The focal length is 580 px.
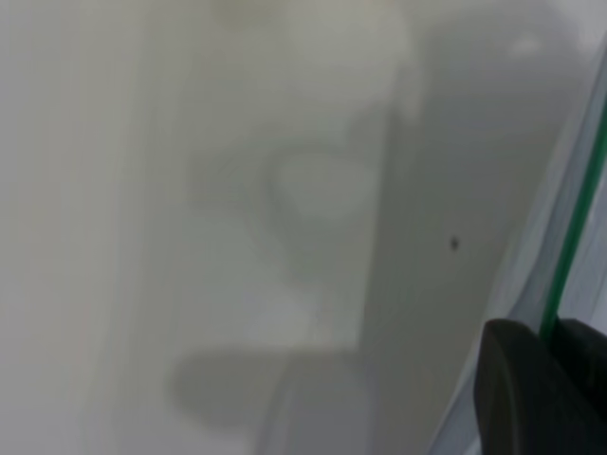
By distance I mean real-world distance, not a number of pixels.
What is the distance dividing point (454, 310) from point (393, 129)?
9.3 centimetres

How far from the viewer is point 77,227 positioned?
0.266 metres

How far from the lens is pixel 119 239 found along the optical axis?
0.266 m

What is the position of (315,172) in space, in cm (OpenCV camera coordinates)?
(0.3, -3.0, 27.7)

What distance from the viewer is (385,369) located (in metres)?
0.262

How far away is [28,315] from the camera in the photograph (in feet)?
0.839

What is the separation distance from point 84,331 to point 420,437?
15.4 centimetres

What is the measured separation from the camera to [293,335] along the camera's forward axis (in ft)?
0.858

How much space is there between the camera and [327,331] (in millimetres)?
263

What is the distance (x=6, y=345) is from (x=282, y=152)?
0.487 ft

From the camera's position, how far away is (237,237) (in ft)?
0.878

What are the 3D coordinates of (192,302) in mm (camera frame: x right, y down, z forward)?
(-53, 31, 261)

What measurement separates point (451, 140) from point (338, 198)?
6.5 cm

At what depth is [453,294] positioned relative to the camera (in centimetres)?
27.1

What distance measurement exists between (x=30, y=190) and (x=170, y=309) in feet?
0.280

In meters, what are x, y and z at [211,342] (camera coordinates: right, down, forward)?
(-0.044, 0.048, 0.258)

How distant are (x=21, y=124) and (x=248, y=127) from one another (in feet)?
0.343

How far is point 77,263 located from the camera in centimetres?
26.2
